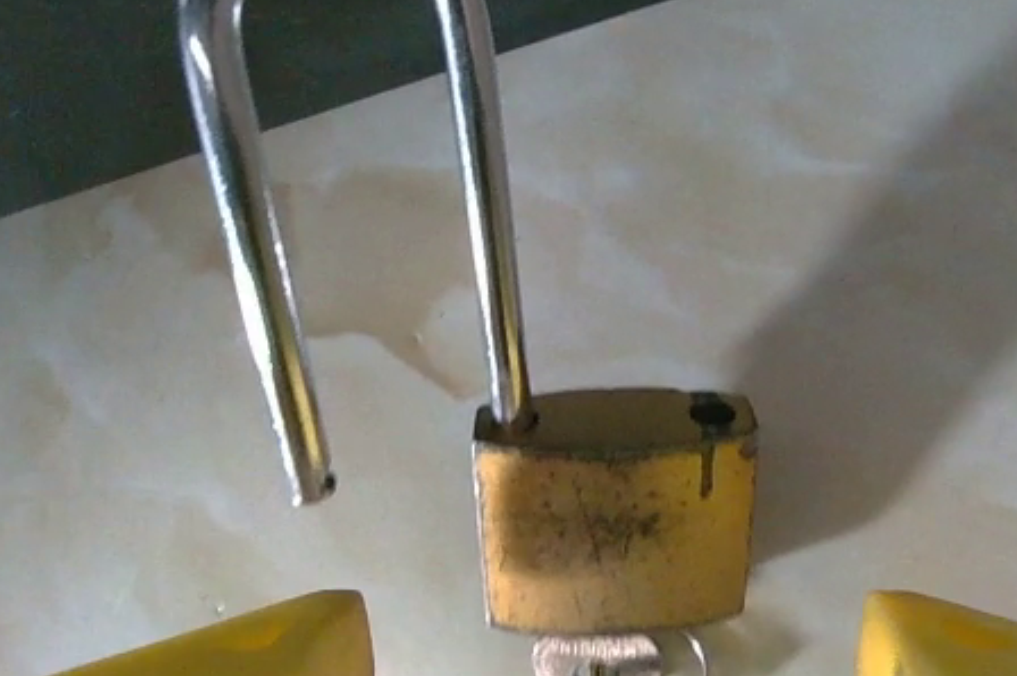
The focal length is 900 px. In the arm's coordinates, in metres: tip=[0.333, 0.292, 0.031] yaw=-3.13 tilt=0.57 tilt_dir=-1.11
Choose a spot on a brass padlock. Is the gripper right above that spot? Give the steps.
Brass padlock: at (616, 504)
Going straight down, the gripper lands at: (614, 637)
Error right in the image ≈ 0.002 m
Error up in the image ≈ 0.015 m
Image right, in the arm's axes = (cos(yaw), sin(yaw)) = (cos(-3.13), sin(-3.13)) = (-1.000, -0.012)
Image up, in the arm's axes = (-sin(yaw), cos(yaw)) = (0.012, -1.000)
Move = error right × image right + error up × image up = 0.002 × (-1.000, -0.012) + 0.015 × (0.012, -1.000) = (-0.002, -0.015) m
New position = tip + move = (0.333, 0.292) + (-0.002, -0.015) = (0.331, 0.277) m
Length of the move = √((-0.002)² + (-0.015)²) = 0.015 m
Lined up (within 0.02 m)? 0.015 < 0.02, so yes
